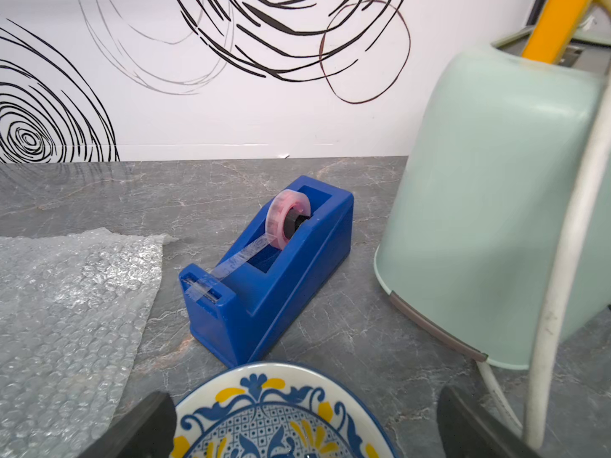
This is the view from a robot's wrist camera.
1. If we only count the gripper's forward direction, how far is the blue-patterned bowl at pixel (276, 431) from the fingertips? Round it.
roughly 1 in
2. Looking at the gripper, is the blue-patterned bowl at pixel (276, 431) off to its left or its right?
left
